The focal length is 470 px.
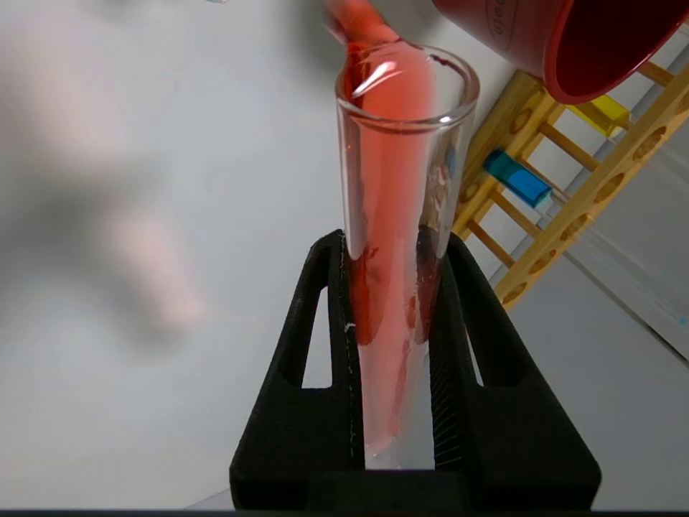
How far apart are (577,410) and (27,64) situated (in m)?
0.54

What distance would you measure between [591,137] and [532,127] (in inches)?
5.70

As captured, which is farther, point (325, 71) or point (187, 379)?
point (187, 379)

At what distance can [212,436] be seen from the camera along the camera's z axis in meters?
0.45

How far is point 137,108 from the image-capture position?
0.17 metres

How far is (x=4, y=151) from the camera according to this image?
6.25 inches

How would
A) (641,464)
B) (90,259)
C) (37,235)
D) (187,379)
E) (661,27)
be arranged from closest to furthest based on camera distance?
(661,27), (37,235), (90,259), (187,379), (641,464)

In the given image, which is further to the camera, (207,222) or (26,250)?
(207,222)

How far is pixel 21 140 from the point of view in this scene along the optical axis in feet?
0.52

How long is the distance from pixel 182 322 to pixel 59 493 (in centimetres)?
19.0

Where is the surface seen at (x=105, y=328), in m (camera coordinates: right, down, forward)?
(-0.129, 0.038, 0.251)

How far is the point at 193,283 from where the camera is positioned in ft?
0.88

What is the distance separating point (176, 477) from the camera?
46.7cm

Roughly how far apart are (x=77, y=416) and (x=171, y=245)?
5.67 inches

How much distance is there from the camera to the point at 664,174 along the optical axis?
1.374 ft

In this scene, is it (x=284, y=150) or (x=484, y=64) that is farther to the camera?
(x=484, y=64)

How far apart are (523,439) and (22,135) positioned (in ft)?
0.58

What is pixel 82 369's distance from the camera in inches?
10.36

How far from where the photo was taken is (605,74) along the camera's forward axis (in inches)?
6.80

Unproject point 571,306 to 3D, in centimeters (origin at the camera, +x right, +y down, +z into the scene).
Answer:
(23.9, 5.0, 48.8)

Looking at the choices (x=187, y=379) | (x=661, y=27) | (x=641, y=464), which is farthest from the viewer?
(x=641, y=464)

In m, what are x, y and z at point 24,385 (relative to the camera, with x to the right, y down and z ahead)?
(-0.168, 0.067, 0.244)

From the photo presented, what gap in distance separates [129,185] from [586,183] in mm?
238
